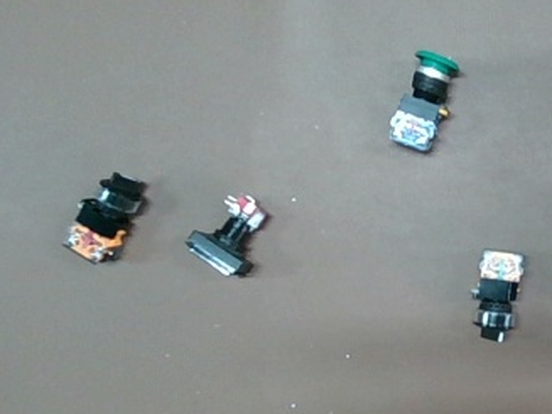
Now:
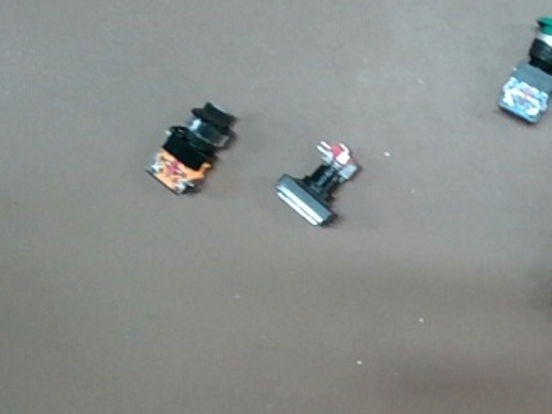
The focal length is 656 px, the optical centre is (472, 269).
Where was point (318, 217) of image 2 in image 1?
[230, 268]
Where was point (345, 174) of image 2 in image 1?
[253, 224]
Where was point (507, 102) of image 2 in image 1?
[396, 134]
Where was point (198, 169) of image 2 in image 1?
[114, 237]
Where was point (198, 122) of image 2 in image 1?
[107, 192]
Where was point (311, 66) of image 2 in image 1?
[211, 126]
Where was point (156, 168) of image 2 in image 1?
[72, 241]
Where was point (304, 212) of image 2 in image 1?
[218, 264]
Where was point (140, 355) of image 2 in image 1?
out of view
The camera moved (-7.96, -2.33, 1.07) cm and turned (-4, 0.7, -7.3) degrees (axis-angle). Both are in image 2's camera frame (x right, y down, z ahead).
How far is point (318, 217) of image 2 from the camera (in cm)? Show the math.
Same point in image 1: (230, 268)
Lens distortion: small
With the camera's turn undone = (230, 268) rotated by (4, -0.7, 7.3) degrees = (225, 191)
Parallax in x = 225 − 318 = -93 px
Pixels from centre = 225 − 472 = -247 px
Depth = (focal length × move right − pixels from centre × move ahead) ÷ parallax = (656 × (-7.96) − (-247) × 1.07) ÷ (-93) = (-5221.76 − (-264.29)) ÷ (-93) = -4957.47 ÷ (-93) = 53.3 cm
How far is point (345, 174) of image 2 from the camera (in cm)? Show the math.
Same point in image 1: (253, 224)
Lens distortion: small
With the camera's turn undone = (253, 224) rotated by (4, -0.7, 7.3) degrees = (253, 149)
Parallax in x = 253 − 345 = -92 px
Pixels from centre = 253 − 472 = -219 px
Depth = (focal length × move right − pixels from centre × move ahead) ÷ parallax = (656 × (-7.96) − (-219) × 1.07) ÷ (-92) = (-5221.76 − (-234.33)) ÷ (-92) = -4987.43 ÷ (-92) = 54.2 cm
